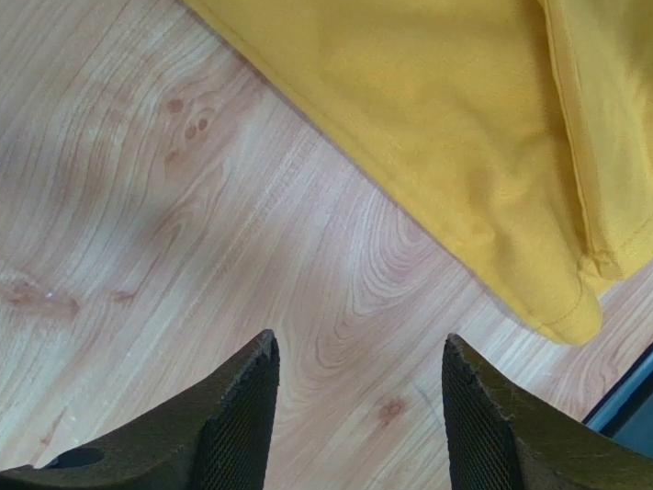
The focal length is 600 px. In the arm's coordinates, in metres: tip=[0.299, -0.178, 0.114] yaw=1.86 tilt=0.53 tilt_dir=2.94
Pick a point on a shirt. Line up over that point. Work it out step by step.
Shirt: pixel (483, 74)
Where the gripper would land: (291, 218)
Gap right in the picture ≈ 0.079 m
Gap up in the picture ≈ 0.056 m
Picture right, in the arm's axes = (cos(yaw), sin(yaw)) = (cos(1.86), sin(1.86)) = (-0.285, 0.958)
Picture up, in the arm's axes = (-sin(yaw), cos(yaw)) = (-0.958, -0.285)
Move = gap right * picture right + gap up * picture up = 0.079 * (-0.285, 0.958) + 0.056 * (-0.958, -0.285) = (-0.076, 0.060) m
Goal = tip + move = (0.299, -0.178) + (-0.076, 0.060) = (0.223, -0.118) m
Length of the move = sqrt((-0.076)^2 + 0.060^2) = 0.097 m
Already lined up (within 0.02 m)? 0.097 >= 0.02, so no
